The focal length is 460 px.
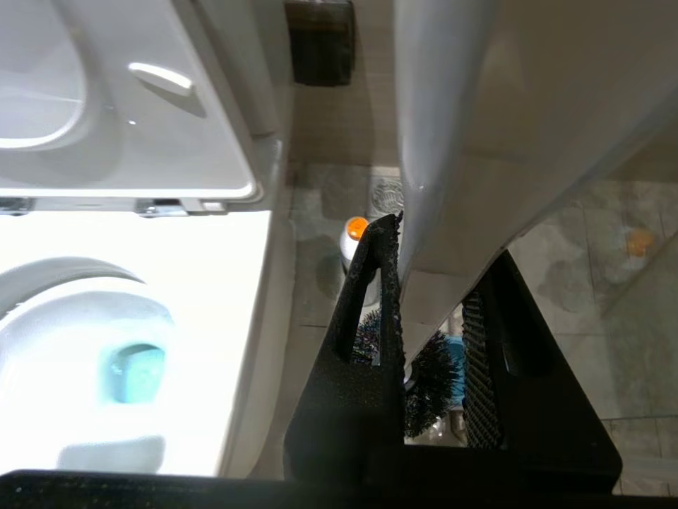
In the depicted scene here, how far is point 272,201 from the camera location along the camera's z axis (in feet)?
1.67

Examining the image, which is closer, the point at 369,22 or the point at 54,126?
the point at 54,126

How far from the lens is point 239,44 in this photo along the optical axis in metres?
0.38

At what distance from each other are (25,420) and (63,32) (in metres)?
0.47

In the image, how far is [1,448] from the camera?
549mm

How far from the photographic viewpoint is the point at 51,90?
39.3 centimetres

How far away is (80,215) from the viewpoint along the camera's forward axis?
1.700 ft

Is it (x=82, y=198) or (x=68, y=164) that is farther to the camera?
(x=82, y=198)

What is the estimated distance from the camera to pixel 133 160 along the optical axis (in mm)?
436

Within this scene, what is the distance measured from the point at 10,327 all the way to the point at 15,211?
13.7 centimetres

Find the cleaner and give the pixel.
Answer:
(356, 236)

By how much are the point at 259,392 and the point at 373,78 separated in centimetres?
51.1

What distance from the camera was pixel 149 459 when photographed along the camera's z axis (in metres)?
0.57

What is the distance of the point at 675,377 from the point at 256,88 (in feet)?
2.84

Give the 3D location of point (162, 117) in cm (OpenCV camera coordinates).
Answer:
(-14.4, -11.2, 38.6)

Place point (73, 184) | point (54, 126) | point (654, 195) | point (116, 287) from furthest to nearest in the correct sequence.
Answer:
point (654, 195), point (116, 287), point (73, 184), point (54, 126)

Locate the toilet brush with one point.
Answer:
[431,384]

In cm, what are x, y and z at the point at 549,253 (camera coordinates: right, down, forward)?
(42.4, -0.3, 88.0)

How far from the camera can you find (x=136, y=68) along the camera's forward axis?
1.123 ft

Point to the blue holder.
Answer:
(458, 358)
